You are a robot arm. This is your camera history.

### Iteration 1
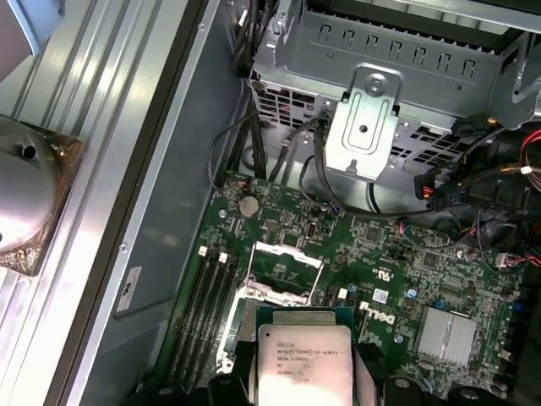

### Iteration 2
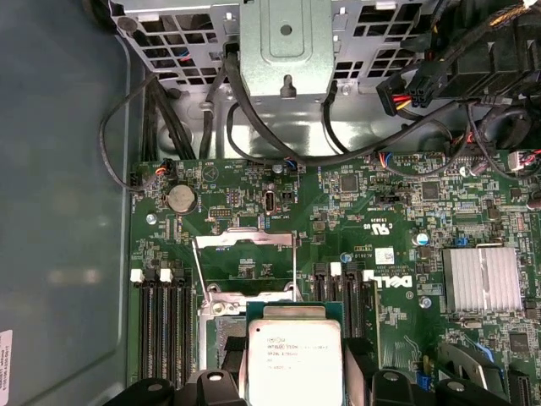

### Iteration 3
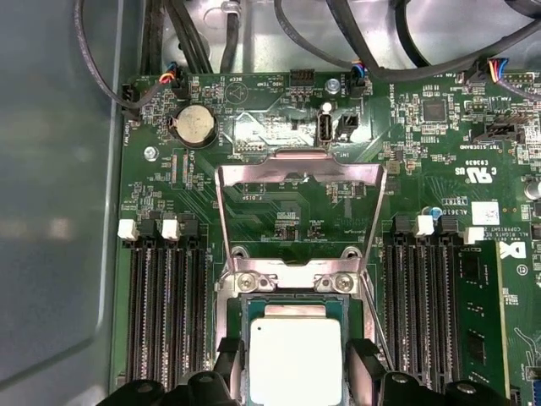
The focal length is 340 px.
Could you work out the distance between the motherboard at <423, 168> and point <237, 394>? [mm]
134

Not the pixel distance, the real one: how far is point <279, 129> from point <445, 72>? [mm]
89

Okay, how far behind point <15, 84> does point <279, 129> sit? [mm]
63

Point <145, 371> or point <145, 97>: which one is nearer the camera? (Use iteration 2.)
point <145, 371>

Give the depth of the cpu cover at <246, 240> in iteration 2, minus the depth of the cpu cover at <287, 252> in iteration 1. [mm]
-83

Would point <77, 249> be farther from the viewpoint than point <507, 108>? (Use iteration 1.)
Yes.

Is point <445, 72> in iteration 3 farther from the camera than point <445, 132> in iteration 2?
No.

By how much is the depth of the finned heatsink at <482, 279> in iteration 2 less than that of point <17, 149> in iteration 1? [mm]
118

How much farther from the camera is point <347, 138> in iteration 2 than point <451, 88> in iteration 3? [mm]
89

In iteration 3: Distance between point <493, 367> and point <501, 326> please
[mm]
18

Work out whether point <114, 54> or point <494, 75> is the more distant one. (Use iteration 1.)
point <114, 54>

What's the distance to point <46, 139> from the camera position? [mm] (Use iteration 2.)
160

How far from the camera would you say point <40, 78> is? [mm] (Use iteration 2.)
157

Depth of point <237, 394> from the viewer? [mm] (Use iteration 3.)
126

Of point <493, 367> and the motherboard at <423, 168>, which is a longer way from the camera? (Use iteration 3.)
motherboard at <423, 168>

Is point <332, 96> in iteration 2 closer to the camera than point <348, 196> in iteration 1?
Yes.

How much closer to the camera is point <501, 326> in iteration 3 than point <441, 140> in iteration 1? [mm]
145

